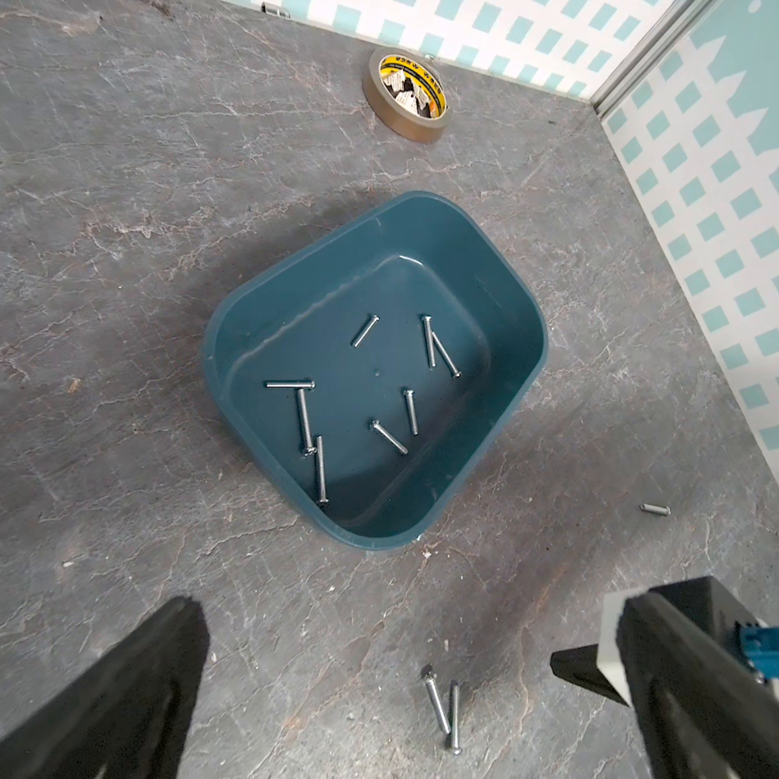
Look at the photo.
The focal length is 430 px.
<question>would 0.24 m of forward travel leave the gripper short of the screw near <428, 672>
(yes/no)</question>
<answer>no</answer>
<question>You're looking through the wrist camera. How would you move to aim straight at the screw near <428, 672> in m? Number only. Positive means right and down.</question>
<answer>(0.015, 0.198)</answer>
